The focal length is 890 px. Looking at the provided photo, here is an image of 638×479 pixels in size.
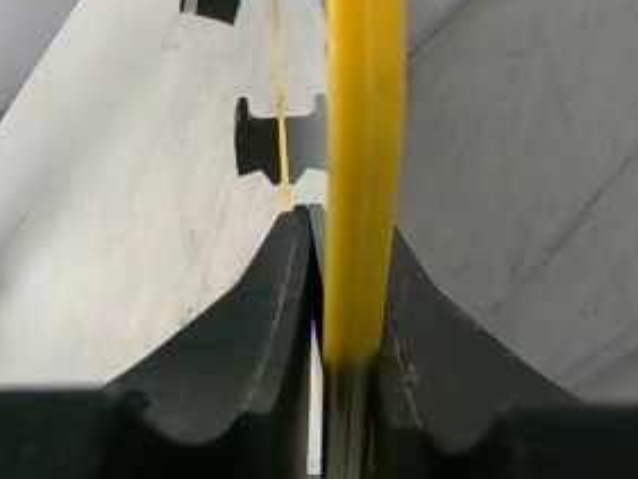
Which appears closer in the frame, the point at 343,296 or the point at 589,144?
the point at 343,296

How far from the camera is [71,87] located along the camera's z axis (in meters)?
0.678

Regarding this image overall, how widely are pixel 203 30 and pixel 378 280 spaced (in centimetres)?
44.0

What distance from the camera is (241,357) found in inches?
3.49

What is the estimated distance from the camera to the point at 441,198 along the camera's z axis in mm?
285

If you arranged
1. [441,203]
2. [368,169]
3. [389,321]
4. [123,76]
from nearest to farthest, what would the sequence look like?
[368,169], [389,321], [441,203], [123,76]

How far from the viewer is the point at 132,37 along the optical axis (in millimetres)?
602

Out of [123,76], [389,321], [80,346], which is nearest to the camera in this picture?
[389,321]

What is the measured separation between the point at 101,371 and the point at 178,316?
67mm

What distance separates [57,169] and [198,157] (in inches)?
8.56

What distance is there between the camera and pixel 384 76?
71 mm

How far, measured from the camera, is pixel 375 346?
0.307 feet

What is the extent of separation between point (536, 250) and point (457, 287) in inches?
1.16

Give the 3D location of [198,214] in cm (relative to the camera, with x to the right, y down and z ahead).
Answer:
(-5.6, -1.2, 41.6)

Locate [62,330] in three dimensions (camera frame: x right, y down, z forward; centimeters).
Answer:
(-13.9, 4.8, 49.5)

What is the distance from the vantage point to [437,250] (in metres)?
0.278

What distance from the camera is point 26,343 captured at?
21.00 inches

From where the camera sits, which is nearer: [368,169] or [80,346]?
[368,169]

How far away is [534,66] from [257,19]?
8.29 inches

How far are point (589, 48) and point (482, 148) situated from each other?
0.148 feet

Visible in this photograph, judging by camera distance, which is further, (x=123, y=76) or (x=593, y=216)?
(x=123, y=76)

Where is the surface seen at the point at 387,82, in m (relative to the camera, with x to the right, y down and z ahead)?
(0.006, -0.013, 0.071)

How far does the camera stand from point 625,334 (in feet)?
0.703
